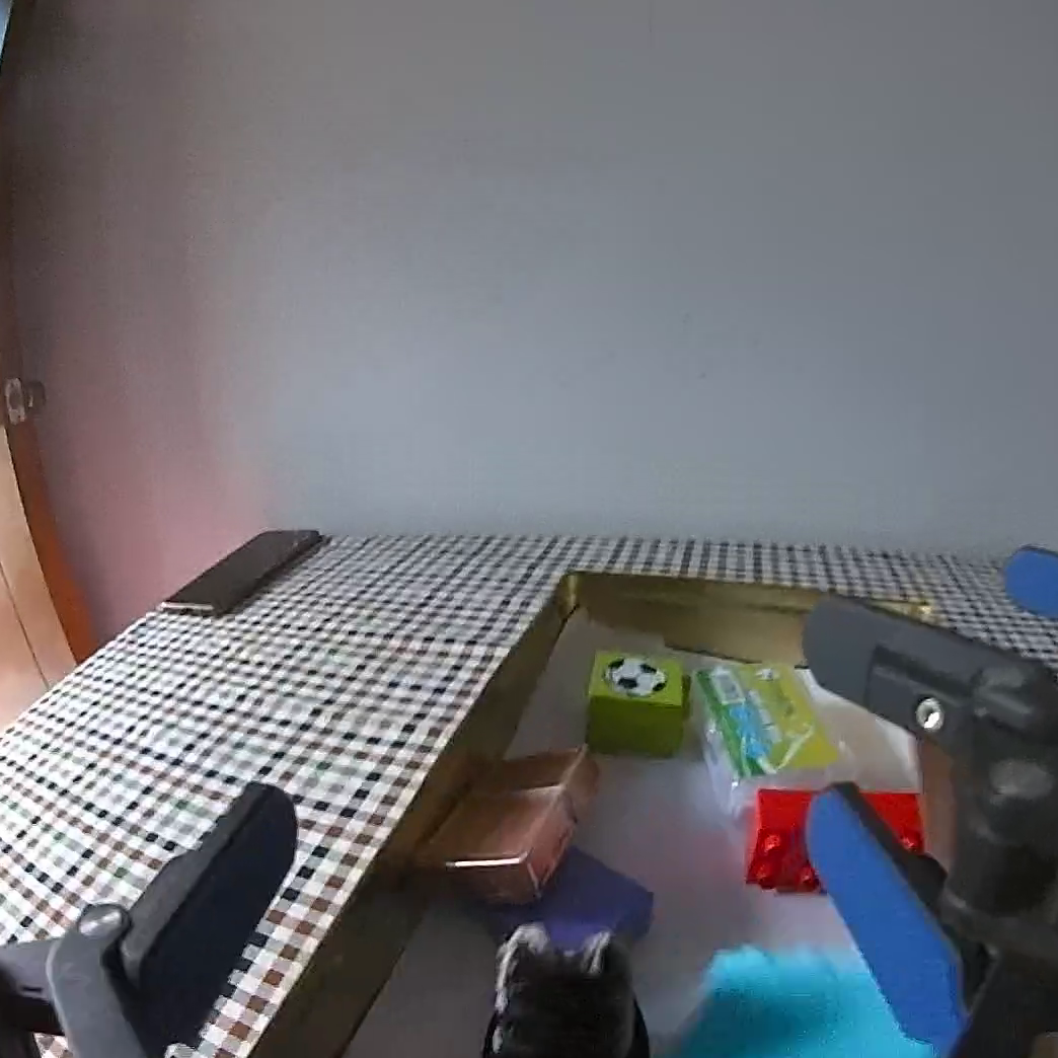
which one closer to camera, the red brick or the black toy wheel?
Looks like the black toy wheel.
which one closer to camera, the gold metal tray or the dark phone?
Looks like the gold metal tray.
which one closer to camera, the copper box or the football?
Looks like the copper box.
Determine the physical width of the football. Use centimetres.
roughly 4.0 cm
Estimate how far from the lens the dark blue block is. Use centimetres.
That's 17.1 cm.
